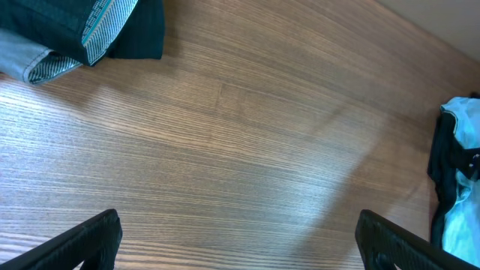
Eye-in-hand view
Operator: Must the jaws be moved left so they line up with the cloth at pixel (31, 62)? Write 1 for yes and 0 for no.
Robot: 1
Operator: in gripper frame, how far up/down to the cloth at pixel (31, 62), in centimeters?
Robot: up: 3.9 centimeters
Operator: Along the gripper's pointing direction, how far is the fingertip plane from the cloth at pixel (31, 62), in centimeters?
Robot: 13.2 centimeters
